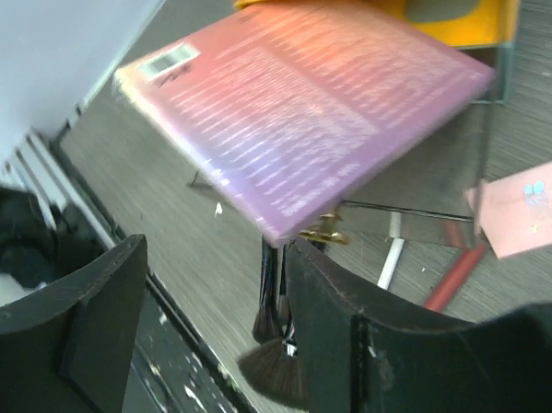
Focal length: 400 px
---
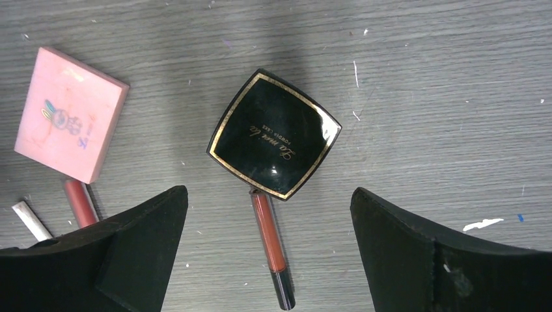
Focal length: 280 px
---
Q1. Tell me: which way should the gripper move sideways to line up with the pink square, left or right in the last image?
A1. Left.

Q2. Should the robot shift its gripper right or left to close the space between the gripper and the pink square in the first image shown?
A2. Right.

